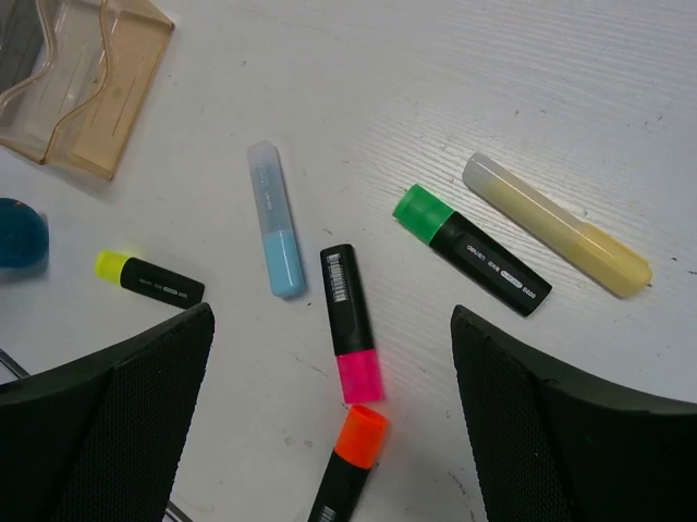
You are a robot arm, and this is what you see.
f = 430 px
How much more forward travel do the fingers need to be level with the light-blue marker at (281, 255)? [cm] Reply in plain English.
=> The along-axis distance from the fingertips to the light-blue marker at (281, 255) works out to 11.6cm.
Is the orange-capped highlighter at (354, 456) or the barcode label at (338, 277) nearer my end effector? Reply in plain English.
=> For the orange-capped highlighter at (354, 456) versus the barcode label at (338, 277), the item nearer the tool tip is the barcode label.
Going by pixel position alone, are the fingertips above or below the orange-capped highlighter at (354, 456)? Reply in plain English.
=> The fingertips appear above the orange-capped highlighter at (354, 456) in the picture.
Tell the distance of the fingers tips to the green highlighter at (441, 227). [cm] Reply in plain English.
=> The separation between the fingertips and the green highlighter at (441, 227) measures 13.8cm.
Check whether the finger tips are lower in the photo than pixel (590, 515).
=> No.
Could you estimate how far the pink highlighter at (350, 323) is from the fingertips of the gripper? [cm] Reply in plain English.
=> The pink highlighter at (350, 323) lies roughly 13.3cm from the fingertips.
